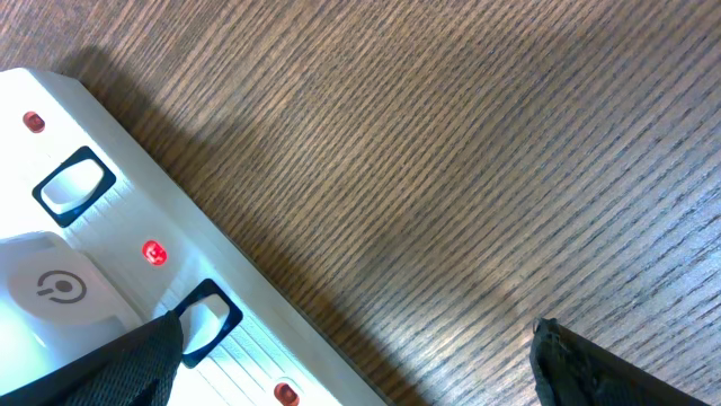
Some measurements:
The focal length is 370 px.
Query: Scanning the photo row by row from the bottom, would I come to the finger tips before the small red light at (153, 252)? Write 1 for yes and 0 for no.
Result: 1
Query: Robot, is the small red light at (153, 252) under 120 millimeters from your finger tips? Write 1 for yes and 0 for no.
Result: 1
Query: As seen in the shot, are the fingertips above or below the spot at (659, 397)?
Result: above
